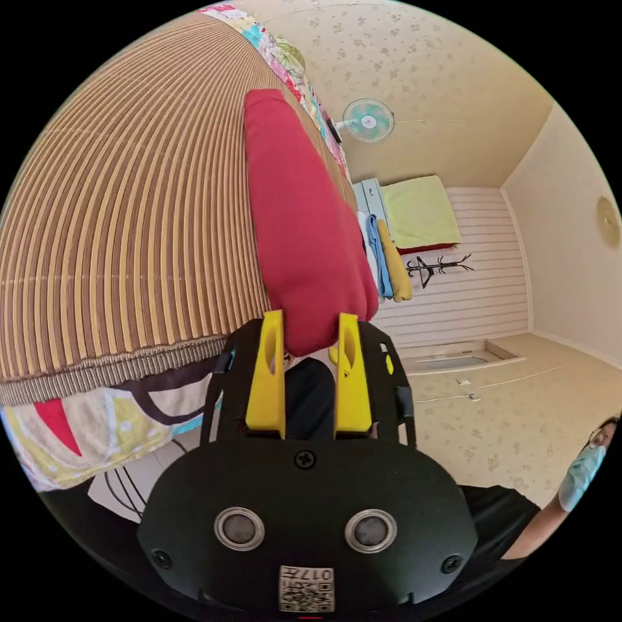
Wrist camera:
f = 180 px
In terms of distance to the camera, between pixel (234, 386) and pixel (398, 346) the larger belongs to pixel (398, 346).
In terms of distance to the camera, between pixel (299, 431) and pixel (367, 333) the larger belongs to pixel (299, 431).
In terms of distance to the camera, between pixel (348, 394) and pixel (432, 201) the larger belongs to pixel (432, 201).
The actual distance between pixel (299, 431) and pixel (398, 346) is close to 2185 mm.
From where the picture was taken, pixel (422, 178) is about 1435 mm away.
